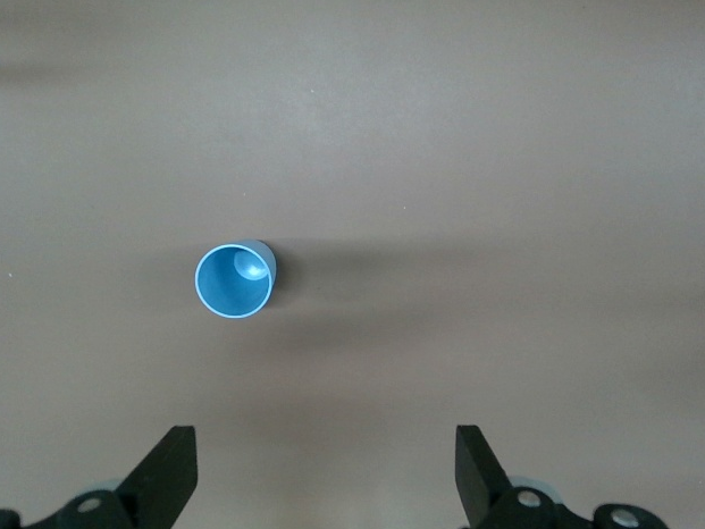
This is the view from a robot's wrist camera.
**Tell me the distance between the camera and the point at (89, 64). I need it in centimetres.**
Measured from the camera, the point at (89, 64) is 49.4 centimetres away.

**I'm checking: the point at (453, 183) further than 100 centimetres from the camera?**
no

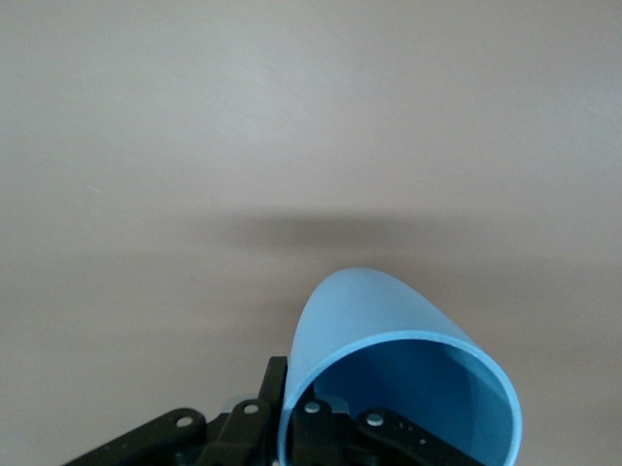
**Tell me the distance between the camera and the point at (364, 51). I need it in centimetres.**
Measured from the camera, the point at (364, 51) is 29.9 centimetres away.

**I'm checking: the point at (7, 277) further than 20 centimetres from the camera?**
yes

